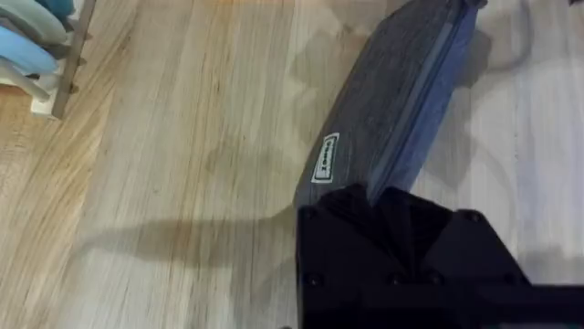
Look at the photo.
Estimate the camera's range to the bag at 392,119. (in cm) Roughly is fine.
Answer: 21 centimeters
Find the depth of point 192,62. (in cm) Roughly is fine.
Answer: 29 centimeters
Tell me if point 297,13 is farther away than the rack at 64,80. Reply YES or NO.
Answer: YES
